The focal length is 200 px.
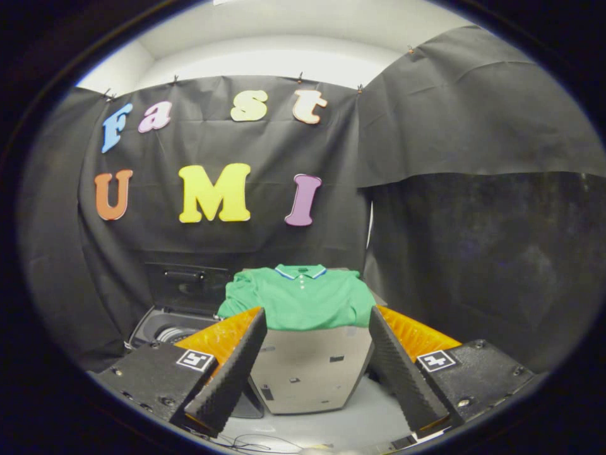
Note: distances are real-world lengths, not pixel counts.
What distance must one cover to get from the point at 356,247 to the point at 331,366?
701 mm

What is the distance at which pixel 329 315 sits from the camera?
0.414 m

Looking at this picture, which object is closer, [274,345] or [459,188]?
[274,345]

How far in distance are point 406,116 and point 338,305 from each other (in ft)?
2.510

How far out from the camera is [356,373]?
1.538 feet

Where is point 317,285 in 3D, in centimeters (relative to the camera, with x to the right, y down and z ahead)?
(3.9, 18.7, 54.7)

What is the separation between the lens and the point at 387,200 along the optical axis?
876 mm

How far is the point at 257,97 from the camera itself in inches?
34.12

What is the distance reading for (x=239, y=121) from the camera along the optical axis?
87.7cm

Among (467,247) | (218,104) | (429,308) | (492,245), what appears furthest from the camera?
(218,104)

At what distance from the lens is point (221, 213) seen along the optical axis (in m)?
0.933

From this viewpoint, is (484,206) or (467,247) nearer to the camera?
(484,206)

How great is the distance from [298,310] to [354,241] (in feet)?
2.192

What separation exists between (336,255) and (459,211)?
69.1 centimetres

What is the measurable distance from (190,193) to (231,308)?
74.0 cm

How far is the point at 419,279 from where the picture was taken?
67.8 cm

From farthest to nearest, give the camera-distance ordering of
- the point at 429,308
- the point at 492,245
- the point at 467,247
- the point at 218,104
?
the point at 218,104, the point at 429,308, the point at 467,247, the point at 492,245

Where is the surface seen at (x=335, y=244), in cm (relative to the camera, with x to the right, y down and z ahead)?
(17.0, 10.1, 106.2)

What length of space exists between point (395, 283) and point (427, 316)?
0.257 metres

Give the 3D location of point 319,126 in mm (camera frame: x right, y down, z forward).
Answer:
(75, -632, 976)

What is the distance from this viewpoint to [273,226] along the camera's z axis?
101.3cm

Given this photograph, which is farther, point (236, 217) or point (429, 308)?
point (236, 217)

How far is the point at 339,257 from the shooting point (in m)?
1.059
